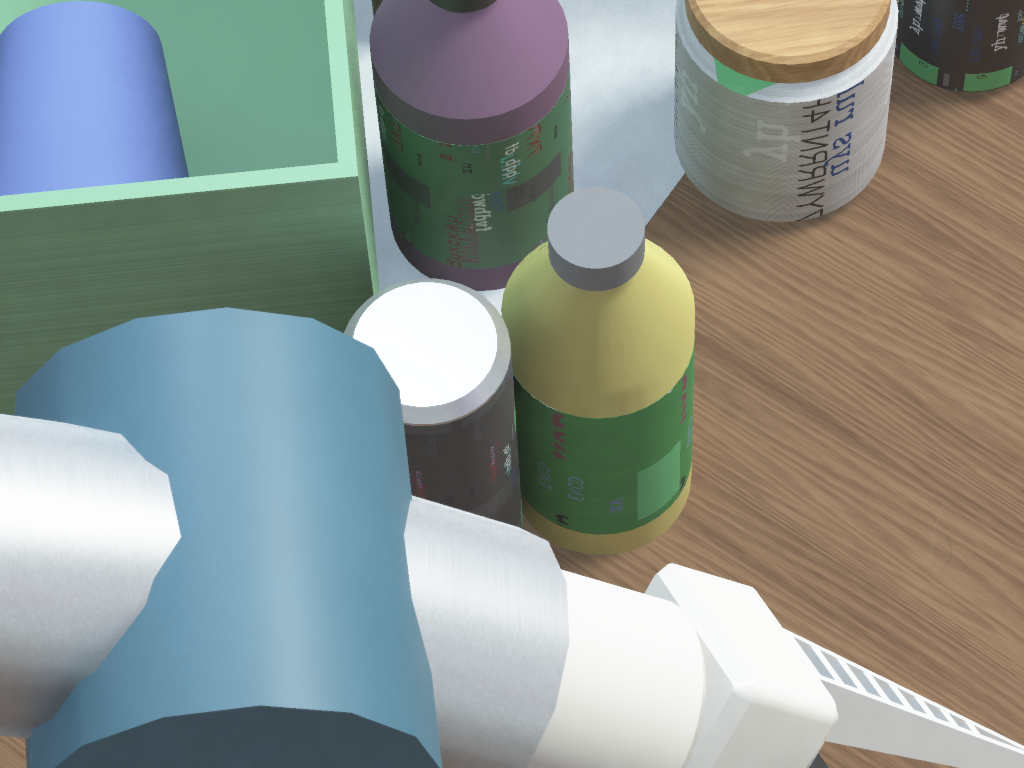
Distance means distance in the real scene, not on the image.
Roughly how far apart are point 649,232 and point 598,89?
6.6cm

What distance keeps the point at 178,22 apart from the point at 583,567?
277 millimetres

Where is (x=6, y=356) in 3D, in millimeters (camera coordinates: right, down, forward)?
(-165, -9, 1104)

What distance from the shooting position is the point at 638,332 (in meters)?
1.055

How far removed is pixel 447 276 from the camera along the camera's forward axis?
1.207 meters

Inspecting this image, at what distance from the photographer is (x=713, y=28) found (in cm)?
114.4

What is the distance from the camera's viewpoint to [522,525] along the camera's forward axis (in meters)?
1.147

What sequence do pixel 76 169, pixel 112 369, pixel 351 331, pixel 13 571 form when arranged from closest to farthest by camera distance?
pixel 13 571
pixel 112 369
pixel 351 331
pixel 76 169

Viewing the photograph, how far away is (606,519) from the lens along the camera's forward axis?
1.134 metres

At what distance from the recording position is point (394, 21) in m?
1.123

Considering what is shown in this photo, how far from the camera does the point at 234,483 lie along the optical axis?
0.707m

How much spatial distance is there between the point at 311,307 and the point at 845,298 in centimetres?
21.4

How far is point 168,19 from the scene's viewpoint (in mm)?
1275

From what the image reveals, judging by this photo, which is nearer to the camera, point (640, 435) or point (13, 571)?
point (13, 571)

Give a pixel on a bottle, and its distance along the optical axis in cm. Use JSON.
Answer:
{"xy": [601, 377], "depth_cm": 105.9}

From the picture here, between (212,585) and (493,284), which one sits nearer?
(212,585)

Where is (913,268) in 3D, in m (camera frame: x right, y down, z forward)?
(0.144, -0.041, 1.211)

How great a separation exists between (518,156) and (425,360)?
12.8 centimetres
